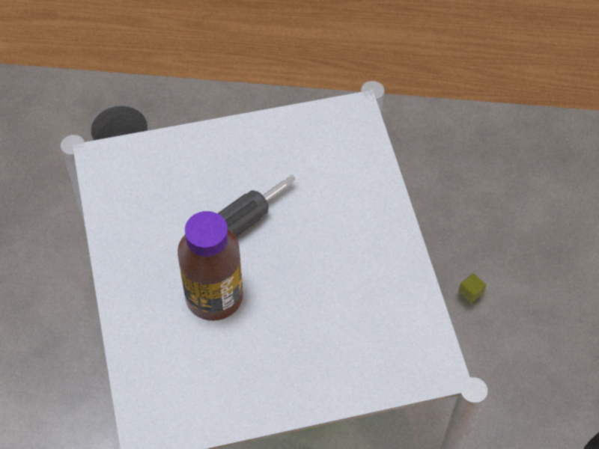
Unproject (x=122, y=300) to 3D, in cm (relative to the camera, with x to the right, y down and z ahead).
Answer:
(-13.8, 5.9, 86.7)

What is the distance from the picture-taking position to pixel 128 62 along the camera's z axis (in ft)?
8.02

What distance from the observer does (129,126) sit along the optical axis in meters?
1.21

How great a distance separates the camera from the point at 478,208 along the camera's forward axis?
4.084 feet

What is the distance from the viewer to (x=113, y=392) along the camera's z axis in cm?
82.7

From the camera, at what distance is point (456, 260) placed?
3.969 feet

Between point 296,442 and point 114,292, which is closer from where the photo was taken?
point 114,292

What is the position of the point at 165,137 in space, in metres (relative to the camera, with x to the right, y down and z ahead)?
(-0.114, -0.074, 0.948)

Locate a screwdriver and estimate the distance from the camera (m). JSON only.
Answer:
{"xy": [250, 207], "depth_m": 0.884}

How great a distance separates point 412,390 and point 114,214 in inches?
11.01

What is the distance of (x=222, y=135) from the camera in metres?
0.95

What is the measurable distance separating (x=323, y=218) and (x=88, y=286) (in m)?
0.38

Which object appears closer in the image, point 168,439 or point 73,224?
point 168,439

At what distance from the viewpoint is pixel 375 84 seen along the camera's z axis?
979 millimetres

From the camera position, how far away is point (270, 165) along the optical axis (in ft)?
3.06

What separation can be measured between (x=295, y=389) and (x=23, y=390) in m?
0.41

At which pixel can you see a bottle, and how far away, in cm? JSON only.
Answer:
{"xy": [210, 267], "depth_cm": 79.4}

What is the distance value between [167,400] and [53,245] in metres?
0.44
